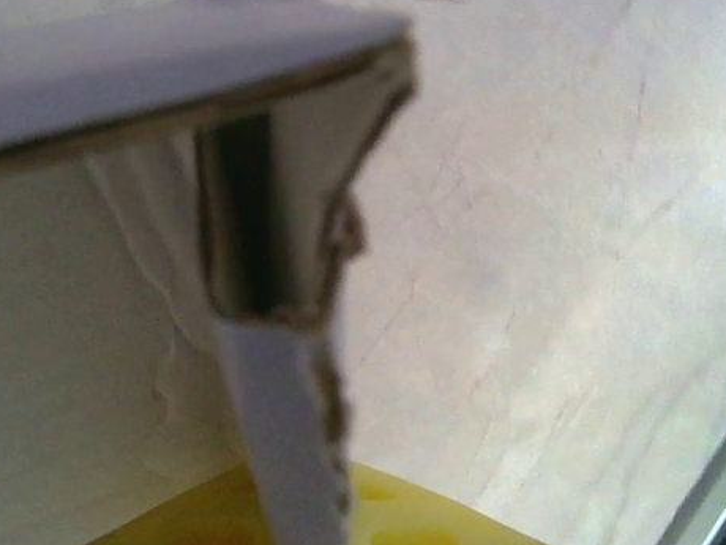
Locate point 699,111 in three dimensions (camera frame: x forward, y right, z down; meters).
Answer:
(0.216, 0.112, -0.054)

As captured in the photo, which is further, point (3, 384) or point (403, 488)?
point (3, 384)

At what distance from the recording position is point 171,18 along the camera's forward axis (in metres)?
0.112

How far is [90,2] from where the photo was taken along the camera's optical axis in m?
0.106

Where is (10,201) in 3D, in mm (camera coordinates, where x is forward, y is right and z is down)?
(105, -63, -13)

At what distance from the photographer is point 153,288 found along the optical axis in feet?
0.406

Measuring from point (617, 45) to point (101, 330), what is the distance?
0.163 m

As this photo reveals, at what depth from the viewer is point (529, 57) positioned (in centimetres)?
16.8

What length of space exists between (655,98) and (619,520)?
0.510 ft

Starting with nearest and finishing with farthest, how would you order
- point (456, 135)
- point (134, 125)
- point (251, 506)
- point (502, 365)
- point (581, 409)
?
point (251, 506) < point (134, 125) < point (456, 135) < point (502, 365) < point (581, 409)

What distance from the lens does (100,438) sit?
125 millimetres

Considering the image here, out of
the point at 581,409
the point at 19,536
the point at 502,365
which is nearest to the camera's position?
the point at 19,536

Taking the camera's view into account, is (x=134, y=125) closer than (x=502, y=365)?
Yes

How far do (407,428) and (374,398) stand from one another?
0.016 m

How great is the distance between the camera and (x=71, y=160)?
106mm

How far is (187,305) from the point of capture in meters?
0.129

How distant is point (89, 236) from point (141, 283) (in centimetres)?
1.4

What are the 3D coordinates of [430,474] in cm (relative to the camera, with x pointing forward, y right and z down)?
(18.3, 1.9, 5.8)

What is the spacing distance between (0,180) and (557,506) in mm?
201

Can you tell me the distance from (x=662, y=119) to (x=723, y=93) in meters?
0.034

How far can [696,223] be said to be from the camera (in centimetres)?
23.0

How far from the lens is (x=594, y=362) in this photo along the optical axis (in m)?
0.215

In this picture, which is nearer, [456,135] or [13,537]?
[13,537]
